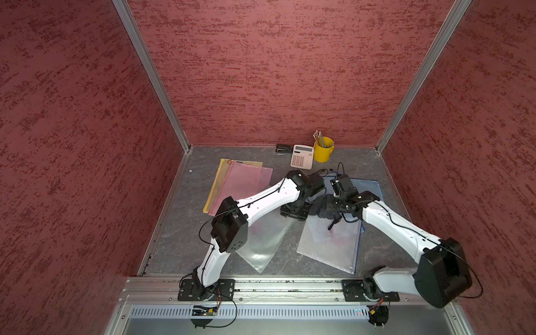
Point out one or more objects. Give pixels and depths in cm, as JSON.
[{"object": "black stapler", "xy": [281, 149], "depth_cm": 120.4}, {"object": "perforated metal strip", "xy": [170, 312], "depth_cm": 71.5}, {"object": "right black connector box", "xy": [380, 314], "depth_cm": 72.5}, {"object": "pencils in mug", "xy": [318, 136], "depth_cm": 105.6}, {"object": "yellow mug", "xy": [322, 153], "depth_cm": 112.3}]
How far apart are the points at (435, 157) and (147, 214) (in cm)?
126.2
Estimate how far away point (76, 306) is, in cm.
57.6
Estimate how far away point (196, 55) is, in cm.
85.3
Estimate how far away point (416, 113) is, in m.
0.96
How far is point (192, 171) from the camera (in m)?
1.11
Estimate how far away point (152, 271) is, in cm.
80.0
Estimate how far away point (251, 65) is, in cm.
88.0
